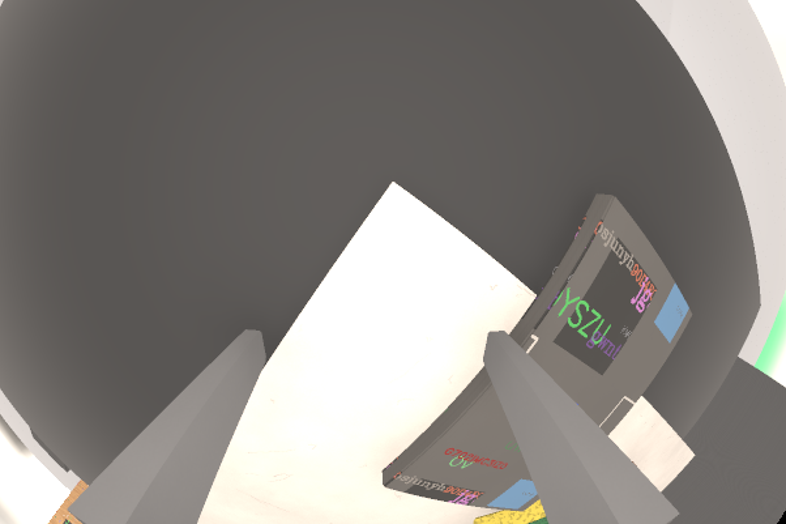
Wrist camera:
Q1. How big a vertical shift, in the tool frame, aims the gripper at the point at 572,4?
A. up by 6.6 inches
B. down by 6.6 inches
A1. A

Q2. How big a vertical shift, in the tool frame, aims the gripper at the point at 251,264?
A. up by 1.3 inches
B. down by 1.3 inches
A2. A

Q3. How big a vertical shift, in the tool frame, aims the gripper at the point at 76,190?
A. up by 2.9 inches
B. down by 2.9 inches
A3. A

Q4. Is the gap between the fingertips and the book smaller than 1.8 inches?
A. Yes
B. No
A4. B

Q5. Is the point at 572,4 left or right of the gripper, and by how much?
A. left by 4.0 inches
B. right by 4.0 inches
A5. B

Q6. What's the approach distance from the fingertips to the point at 251,264?
A6. 0.3 inches

Q7. Question for the scene: gripper goes 2 inches ahead in its facing direction — is the point at 572,4 still beyond it?
A. Yes
B. No
A7. B

Q8. What's the sideways correction so the jaws line up with the point at 76,190?
A. left by 6.5 inches
B. right by 6.5 inches
A8. A

